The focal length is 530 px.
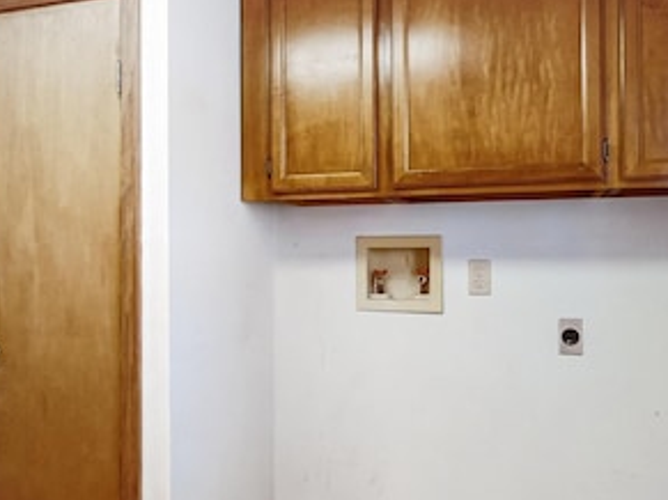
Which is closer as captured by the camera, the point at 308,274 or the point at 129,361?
the point at 129,361

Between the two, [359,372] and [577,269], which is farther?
[359,372]

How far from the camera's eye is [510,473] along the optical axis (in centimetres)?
175

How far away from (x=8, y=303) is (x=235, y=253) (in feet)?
2.11

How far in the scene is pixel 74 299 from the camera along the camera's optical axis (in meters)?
1.72

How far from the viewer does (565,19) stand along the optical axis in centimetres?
143

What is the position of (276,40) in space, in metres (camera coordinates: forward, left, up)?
(1.85, 0.16, 0.69)

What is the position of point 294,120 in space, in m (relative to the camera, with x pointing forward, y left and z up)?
(1.82, 0.10, 0.43)

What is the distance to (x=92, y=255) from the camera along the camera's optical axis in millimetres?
1699

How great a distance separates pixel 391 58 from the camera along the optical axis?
1667 millimetres

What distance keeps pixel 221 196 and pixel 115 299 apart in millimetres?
430

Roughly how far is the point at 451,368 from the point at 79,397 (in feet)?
3.72

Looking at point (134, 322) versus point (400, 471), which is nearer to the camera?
point (134, 322)

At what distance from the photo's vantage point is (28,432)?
1.79 meters

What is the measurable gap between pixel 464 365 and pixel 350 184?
0.75 m

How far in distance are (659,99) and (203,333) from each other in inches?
58.8

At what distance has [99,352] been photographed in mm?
1686

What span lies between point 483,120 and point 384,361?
94 centimetres

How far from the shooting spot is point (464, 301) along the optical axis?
183 centimetres

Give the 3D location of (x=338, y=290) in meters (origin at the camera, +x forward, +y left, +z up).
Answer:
(2.03, -0.05, -0.15)

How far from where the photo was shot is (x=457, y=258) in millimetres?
1836
